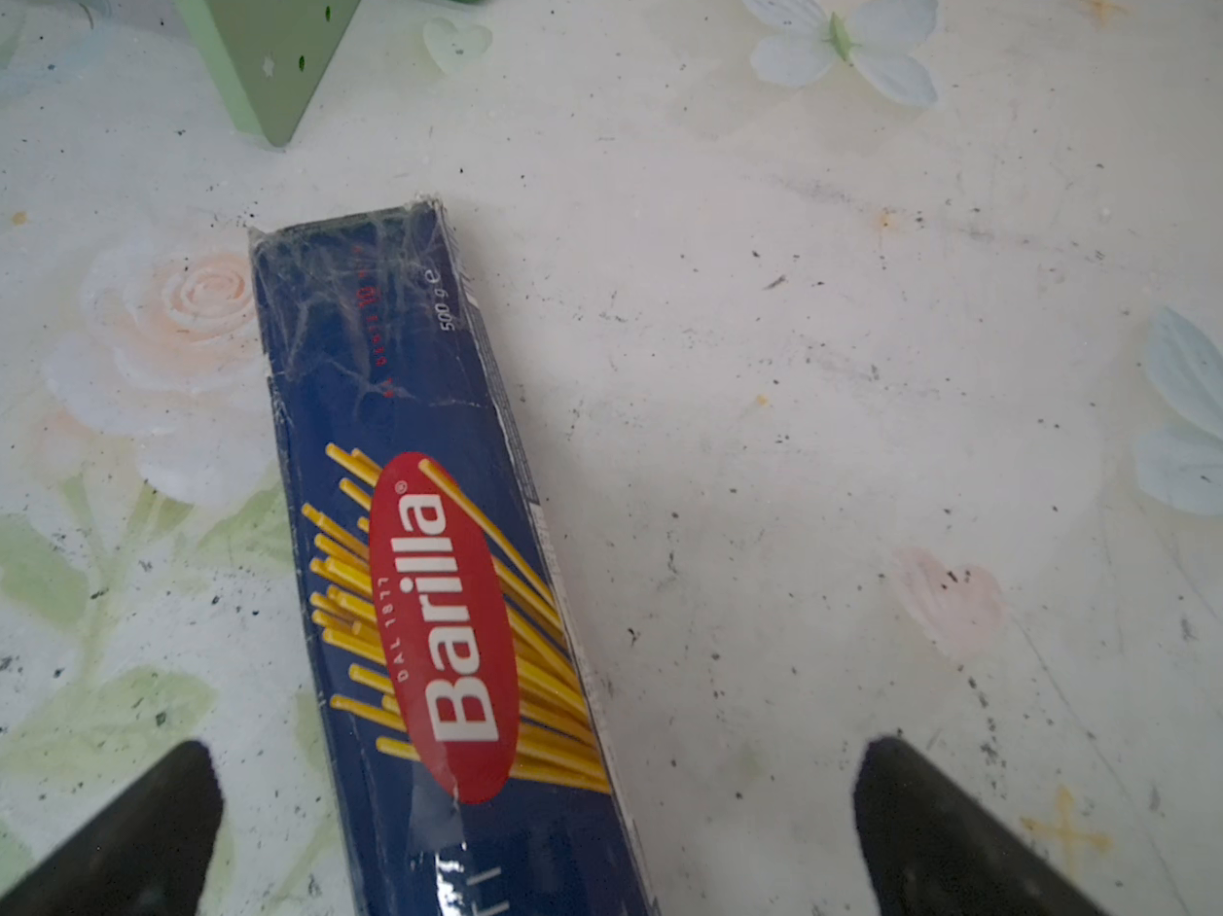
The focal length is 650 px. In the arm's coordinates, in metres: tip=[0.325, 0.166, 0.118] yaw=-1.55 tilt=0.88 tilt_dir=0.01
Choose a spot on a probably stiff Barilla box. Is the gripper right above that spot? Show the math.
Probably stiff Barilla box: pixel (494, 861)
Spot straight below the gripper: (524, 748)
Gap right in the picture ≈ -0.006 m
Gap up in the picture ≈ -0.021 m
Picture right, in the arm's axes = (cos(yaw), sin(yaw)) = (cos(-1.55), sin(-1.55)) = (0.021, -1.000)
Picture up, in the arm's axes = (-sin(yaw), cos(yaw)) = (1.000, 0.021)
Move = gap right × picture right + gap up × picture up = -0.006 × (0.021, -1.000) + (-0.021) × (1.000, 0.021) = (-0.021, 0.006) m
New position = tip + move = (0.325, 0.166) + (-0.021, 0.006) = (0.304, 0.172) m
Distance to move = √((-0.021)² + 0.006²) = 0.022 m
Lined up (within 0.02 m)? 0.022 ≥ 0.02, so no
